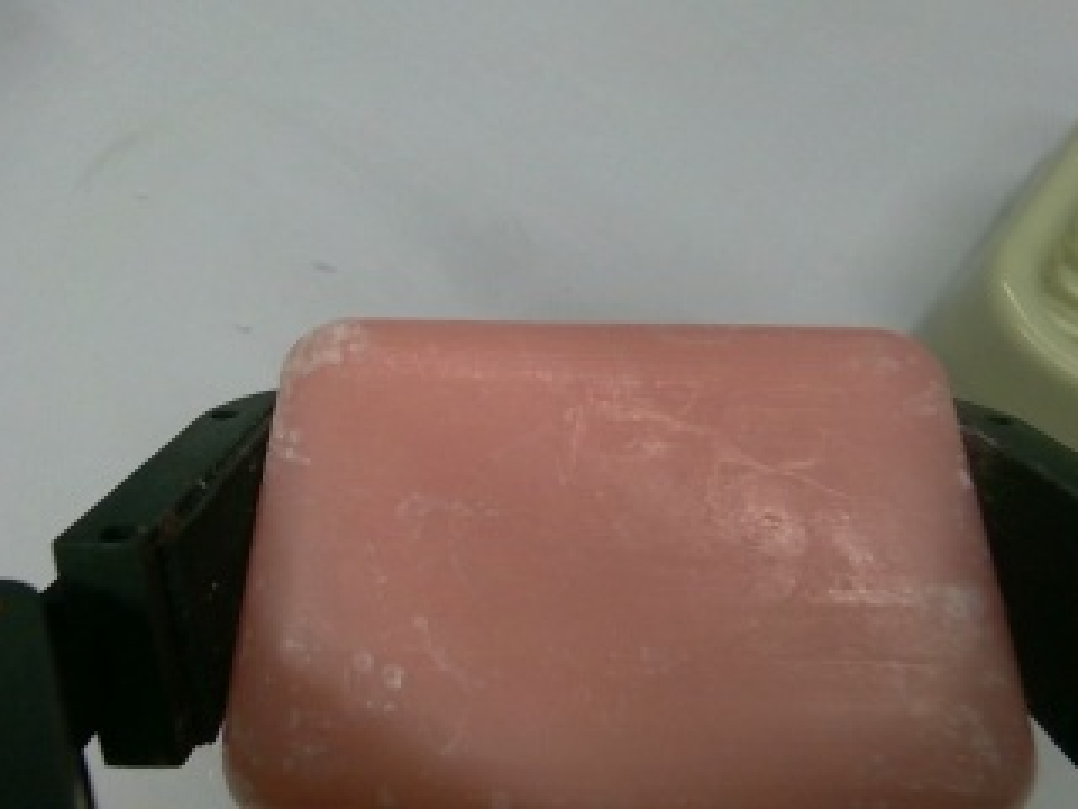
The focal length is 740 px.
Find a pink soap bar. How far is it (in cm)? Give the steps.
Position in the image: (621, 588)
Edge pixels: (254, 564), (988, 564)
Apparent size = 988 - 254 = 734 px
Physical size ≈ 7.0 cm
Depth = focal length * physical size / apparent size = 740 * 7.0 / 734 = 7.1 cm
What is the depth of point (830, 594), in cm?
6.7
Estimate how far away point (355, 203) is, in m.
0.174
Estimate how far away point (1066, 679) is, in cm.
6.9
